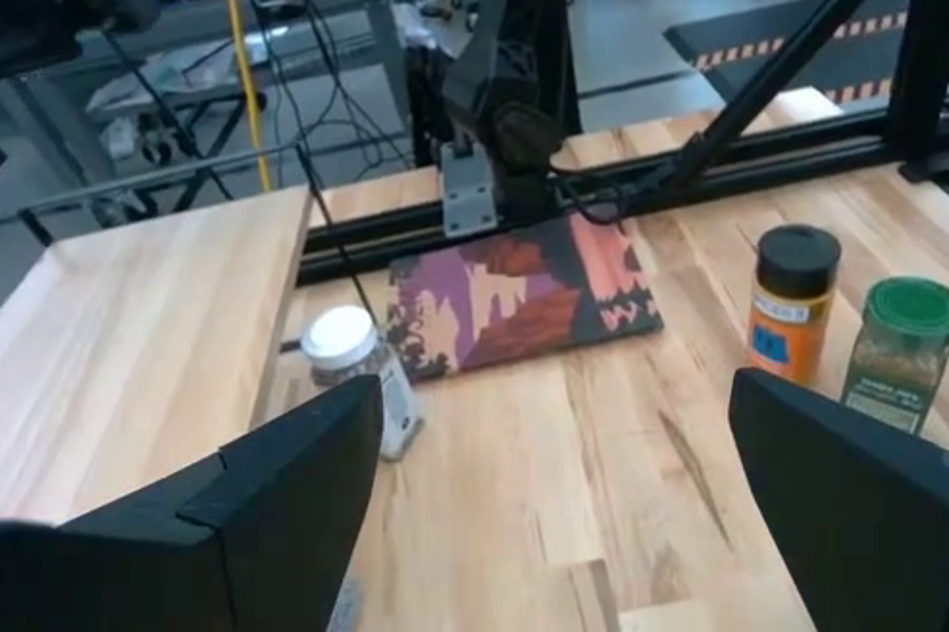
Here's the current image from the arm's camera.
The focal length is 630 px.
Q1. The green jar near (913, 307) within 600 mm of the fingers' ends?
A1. Yes.

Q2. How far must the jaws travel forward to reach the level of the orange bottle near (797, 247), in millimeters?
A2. 248 mm.

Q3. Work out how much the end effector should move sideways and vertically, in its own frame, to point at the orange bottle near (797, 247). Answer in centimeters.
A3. Right 15.4 cm and down 4.2 cm.

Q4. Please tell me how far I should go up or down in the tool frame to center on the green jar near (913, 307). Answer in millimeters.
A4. Down 59 mm.

